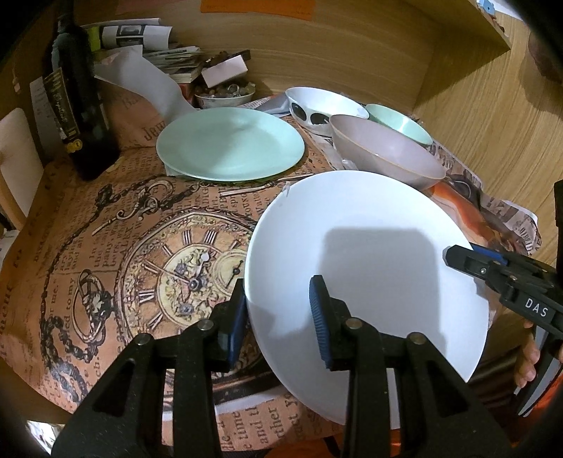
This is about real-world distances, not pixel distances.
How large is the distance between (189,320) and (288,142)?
0.233 meters

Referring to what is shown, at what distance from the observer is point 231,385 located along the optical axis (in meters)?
0.097

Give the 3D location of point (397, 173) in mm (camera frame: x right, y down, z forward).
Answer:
(107, -49, 173)

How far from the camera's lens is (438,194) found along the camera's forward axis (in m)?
0.254

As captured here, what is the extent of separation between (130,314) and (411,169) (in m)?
0.345

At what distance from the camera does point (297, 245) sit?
0.467 feet

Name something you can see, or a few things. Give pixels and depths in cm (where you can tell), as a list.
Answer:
- mint plate (229, 143): 25.6 cm
- printed paper cover (141, 240): 14.7 cm
- dark wine bottle (81, 106)

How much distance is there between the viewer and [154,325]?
107 millimetres

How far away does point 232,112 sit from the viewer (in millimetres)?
295

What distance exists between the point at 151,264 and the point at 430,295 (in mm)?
214

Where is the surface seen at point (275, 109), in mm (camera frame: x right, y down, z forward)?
(-10, -205, 337)

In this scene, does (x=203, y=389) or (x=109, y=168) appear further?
(x=109, y=168)

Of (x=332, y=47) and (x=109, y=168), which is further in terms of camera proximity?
(x=332, y=47)

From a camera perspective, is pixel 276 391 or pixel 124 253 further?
pixel 124 253

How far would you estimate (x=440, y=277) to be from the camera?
0.143 meters

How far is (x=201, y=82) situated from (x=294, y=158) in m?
0.223

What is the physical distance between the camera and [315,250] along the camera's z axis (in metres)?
0.149

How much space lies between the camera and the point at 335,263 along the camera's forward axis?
0.484 feet
